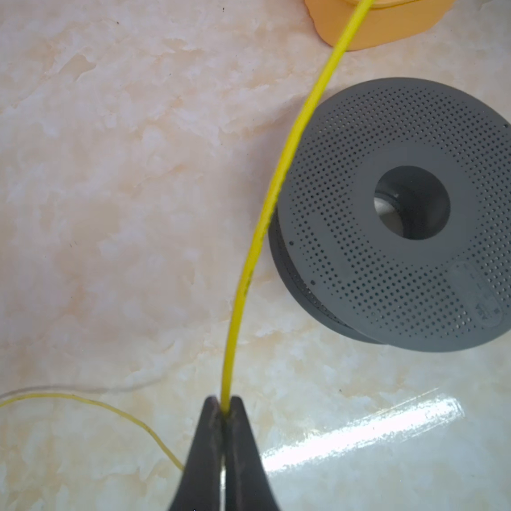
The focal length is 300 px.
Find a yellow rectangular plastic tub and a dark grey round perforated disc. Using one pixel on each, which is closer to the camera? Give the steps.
Yellow rectangular plastic tub: pixel (415, 0), depth ≈ 27.1 cm
Dark grey round perforated disc: pixel (429, 281), depth ≈ 20.8 cm
Comparison: 20.8 < 27.1
Closer: dark grey round perforated disc
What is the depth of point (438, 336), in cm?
20.0
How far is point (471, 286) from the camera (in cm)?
20.6
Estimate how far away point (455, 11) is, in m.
0.337
